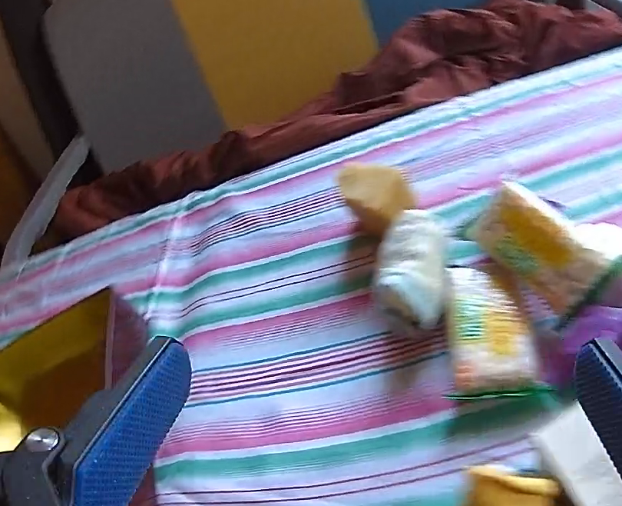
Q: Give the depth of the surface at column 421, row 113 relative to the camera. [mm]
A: Around 500 millimeters.
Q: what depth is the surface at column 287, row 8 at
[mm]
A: Looks like 882 millimeters.
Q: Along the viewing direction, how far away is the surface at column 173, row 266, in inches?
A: Approximately 19.3 inches.
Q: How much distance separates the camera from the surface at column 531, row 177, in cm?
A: It's about 36.5 centimeters away.
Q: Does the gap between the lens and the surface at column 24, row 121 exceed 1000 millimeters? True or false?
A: True.
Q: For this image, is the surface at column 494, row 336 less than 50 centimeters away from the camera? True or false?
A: True.
